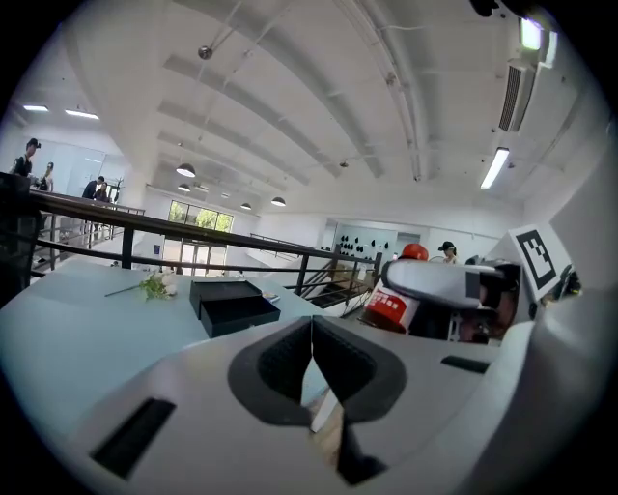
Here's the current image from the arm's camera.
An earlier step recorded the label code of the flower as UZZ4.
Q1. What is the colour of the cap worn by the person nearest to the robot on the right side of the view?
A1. Red or orange-red

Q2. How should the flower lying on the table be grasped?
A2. Gently, by the stem

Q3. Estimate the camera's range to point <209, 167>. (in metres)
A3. Approx. 4.28 metres

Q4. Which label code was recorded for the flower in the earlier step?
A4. The label code recorded for the flower was UZZ4.

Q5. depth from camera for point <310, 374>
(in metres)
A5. Approx. 0.28 metres

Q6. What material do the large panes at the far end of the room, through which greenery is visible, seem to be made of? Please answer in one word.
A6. Glass

